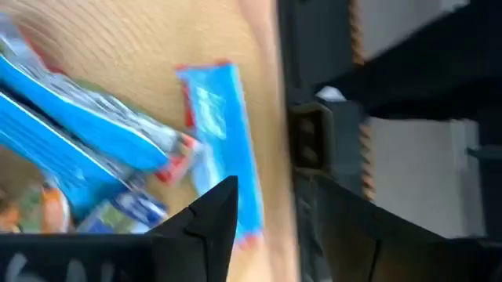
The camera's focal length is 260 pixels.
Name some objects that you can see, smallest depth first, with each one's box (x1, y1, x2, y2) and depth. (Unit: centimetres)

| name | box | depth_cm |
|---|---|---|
| colorful candy wrapper | [0, 184, 71, 233] | 12.3 |
| blue snack packet | [0, 89, 133, 220] | 12.9 |
| colorful candy wrapper | [77, 190, 167, 233] | 13.7 |
| colorful candy wrapper | [155, 133, 202, 186] | 14.1 |
| blue snack packet | [177, 63, 264, 244] | 14.6 |

